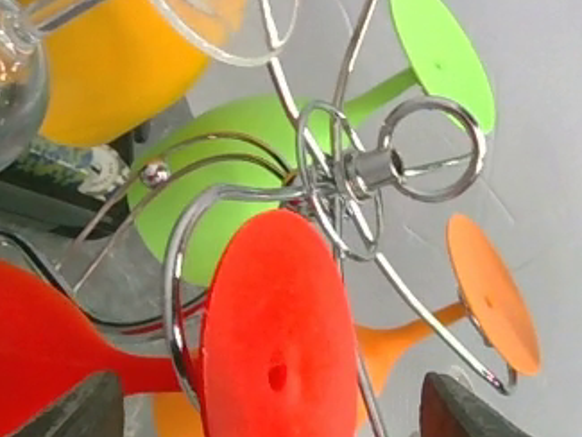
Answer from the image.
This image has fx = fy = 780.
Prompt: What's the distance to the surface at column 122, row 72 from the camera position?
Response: It's 31.8 cm away.

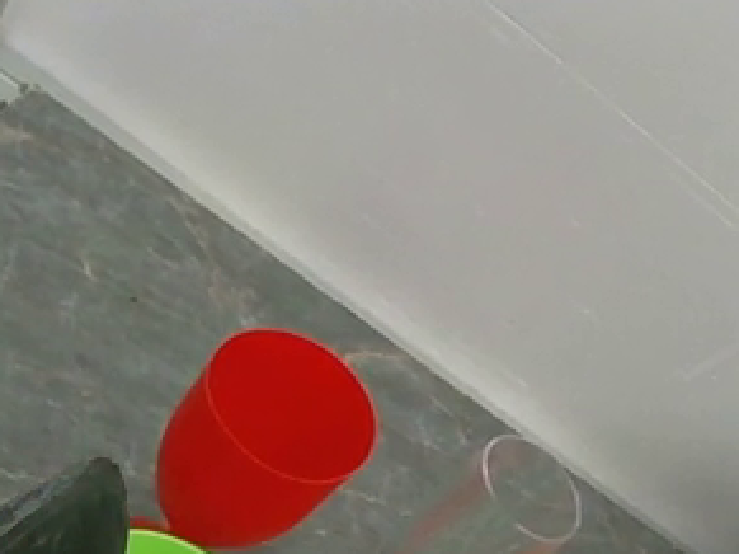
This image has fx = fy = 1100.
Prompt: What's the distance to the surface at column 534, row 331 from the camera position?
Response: It's 82.4 cm away.

